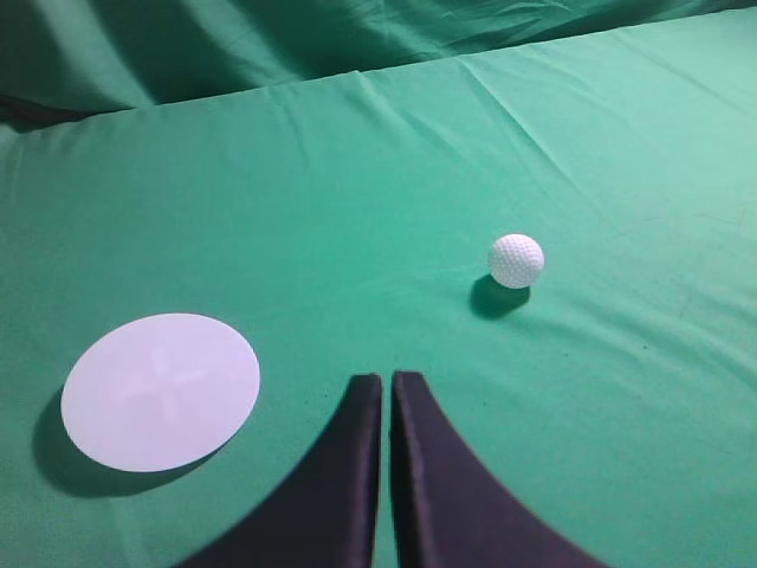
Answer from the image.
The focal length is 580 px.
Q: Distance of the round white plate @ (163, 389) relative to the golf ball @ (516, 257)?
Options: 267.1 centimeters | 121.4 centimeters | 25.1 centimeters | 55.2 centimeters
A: 25.1 centimeters
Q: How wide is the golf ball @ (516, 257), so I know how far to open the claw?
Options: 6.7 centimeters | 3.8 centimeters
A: 3.8 centimeters
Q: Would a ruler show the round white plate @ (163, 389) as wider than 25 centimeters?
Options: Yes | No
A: No
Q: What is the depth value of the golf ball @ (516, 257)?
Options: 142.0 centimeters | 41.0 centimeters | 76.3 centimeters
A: 41.0 centimeters
